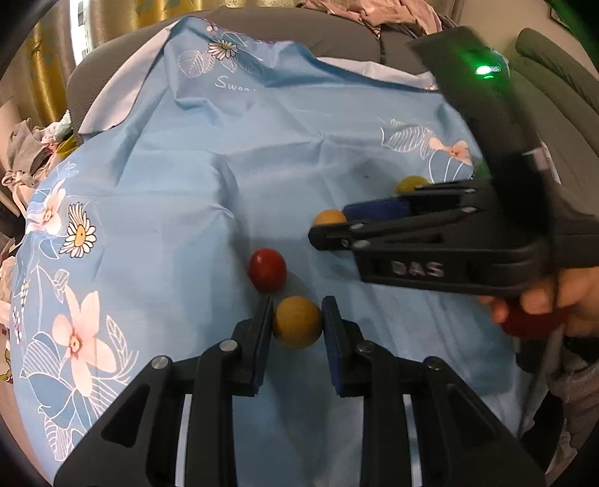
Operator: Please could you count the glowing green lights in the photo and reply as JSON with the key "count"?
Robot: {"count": 1}
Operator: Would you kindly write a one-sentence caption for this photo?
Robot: Black grippers reach over a flowery blue cloth with small, colourful round objects on it.
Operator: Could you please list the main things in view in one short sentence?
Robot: A blue floral cloth, some small round fruit-like objects, black grippers, a person's hand and grey seating are in view.
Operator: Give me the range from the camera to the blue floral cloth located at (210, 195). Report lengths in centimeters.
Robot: 15.8 centimetres
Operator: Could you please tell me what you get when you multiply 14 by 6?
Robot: Eighty-four (84)
